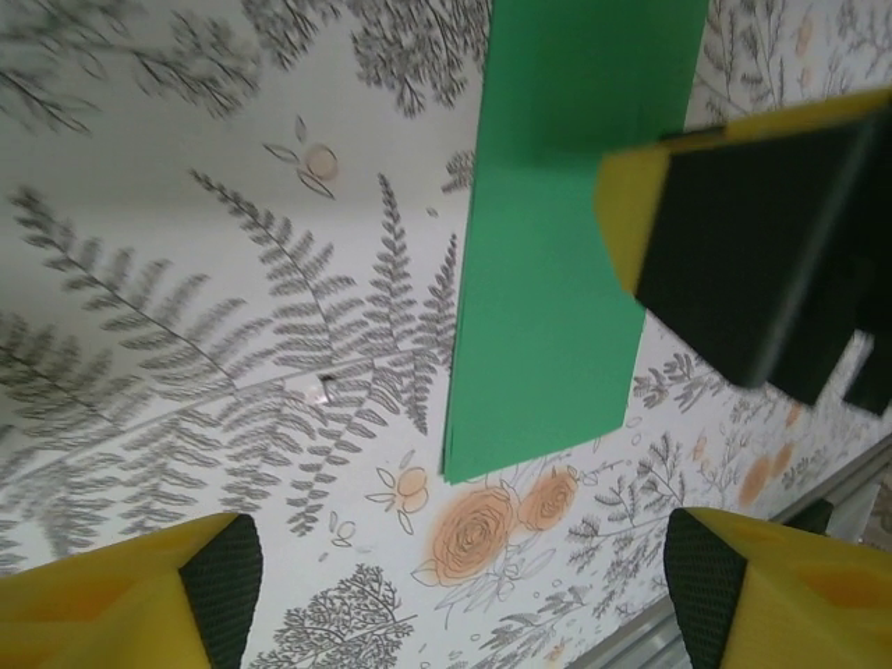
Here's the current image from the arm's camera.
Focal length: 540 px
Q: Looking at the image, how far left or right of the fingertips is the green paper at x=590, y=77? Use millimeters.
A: Roughly 41 millimeters right for the green paper at x=590, y=77.
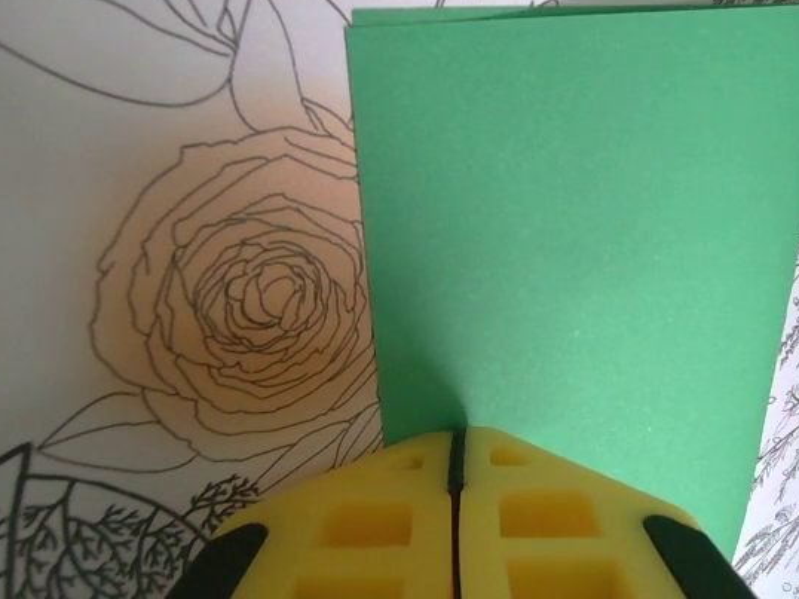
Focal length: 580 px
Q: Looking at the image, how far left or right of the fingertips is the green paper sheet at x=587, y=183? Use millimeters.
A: Roughly 21 millimeters right for the green paper sheet at x=587, y=183.
